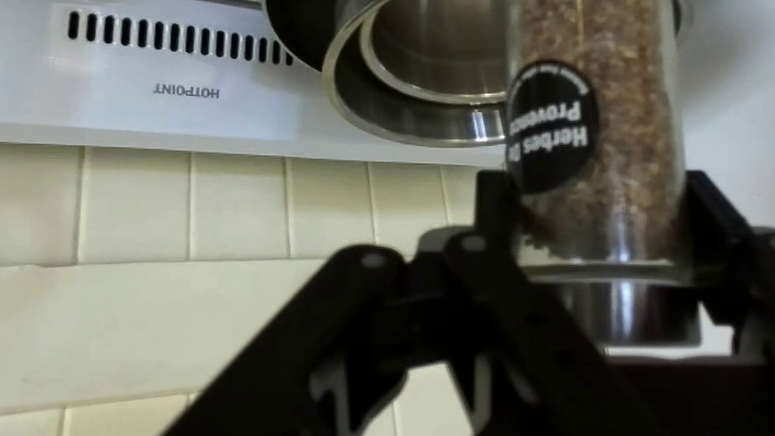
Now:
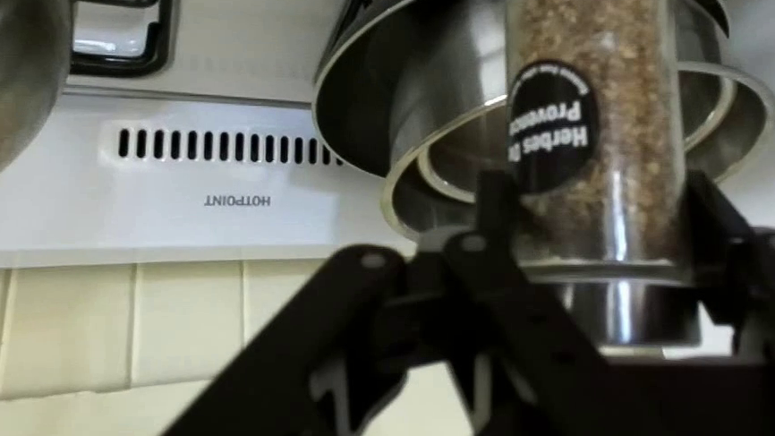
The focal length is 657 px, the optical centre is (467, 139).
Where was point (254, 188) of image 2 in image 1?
[204, 80]
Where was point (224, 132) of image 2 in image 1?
[174, 23]
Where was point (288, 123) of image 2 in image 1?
[239, 21]
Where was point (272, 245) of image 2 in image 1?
[220, 136]
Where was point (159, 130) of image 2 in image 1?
[109, 16]
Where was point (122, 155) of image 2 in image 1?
[71, 37]
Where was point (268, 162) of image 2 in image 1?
[218, 56]
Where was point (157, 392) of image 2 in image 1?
[104, 271]
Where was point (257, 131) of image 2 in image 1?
[207, 25]
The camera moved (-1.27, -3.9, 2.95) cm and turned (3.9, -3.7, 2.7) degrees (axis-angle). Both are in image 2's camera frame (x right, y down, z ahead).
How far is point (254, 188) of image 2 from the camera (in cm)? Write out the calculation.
Match in image 1: (204, 80)
Lens distortion: small
Without the rotation = (204, 80) rotated by (-3.9, 3.7, -2.7) degrees = (251, 137)
Shift in y = 137 - 188 = -51 px
Pixels from centre = 137 - 139 = -2 px
Depth = (focal length * move down - pixels from centre * move ahead) / shift = (657 * (-3.9) - (-2) * 2.95) / (-51) = (-2562.3 - (-5.9)) / (-51) = -2556.4 / (-51) = 50.1 cm
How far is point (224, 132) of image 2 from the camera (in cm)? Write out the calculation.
Match in image 1: (174, 23)
Lens distortion: small
Without the rotation = (174, 23) rotated by (-3.9, 3.7, -2.7) degrees = (222, 83)
Shift in y = 83 - 132 = -49 px
Pixels from centre = 83 - 139 = -56 px
Depth = (focal length * move down - pixels from centre * move ahead) / shift = (657 * (-3.9) - (-56) * 2.95) / (-49) = (-2562.3 - (-165.2)) / (-49) = -2397.1 / (-49) = 48.9 cm
